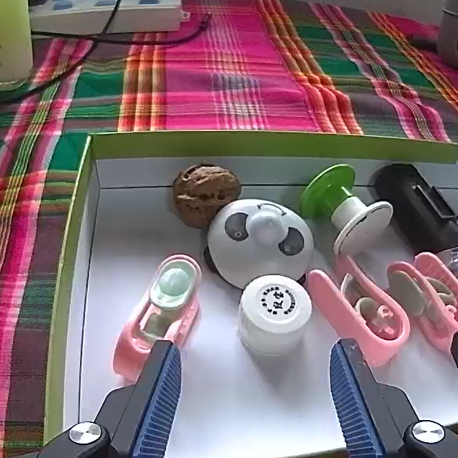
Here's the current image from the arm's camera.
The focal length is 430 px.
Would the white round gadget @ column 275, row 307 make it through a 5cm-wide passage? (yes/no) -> Yes
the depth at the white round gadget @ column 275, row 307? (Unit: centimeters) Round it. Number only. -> 15
